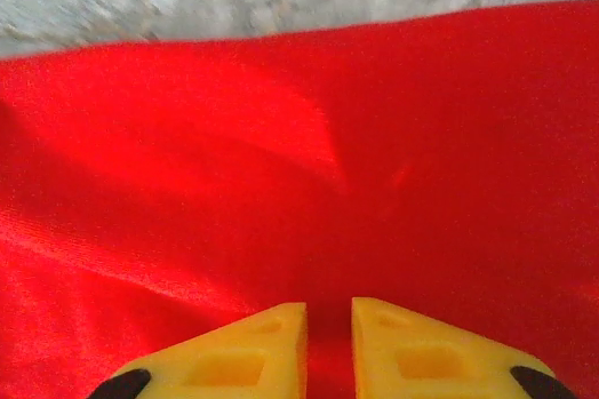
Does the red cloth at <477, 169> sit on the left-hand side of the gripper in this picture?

no

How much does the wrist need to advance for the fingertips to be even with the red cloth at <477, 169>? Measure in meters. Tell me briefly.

Approx. 0.010 meters.

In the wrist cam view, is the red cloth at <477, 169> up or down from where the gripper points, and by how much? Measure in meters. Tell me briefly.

Target offset 0.031 meters up.

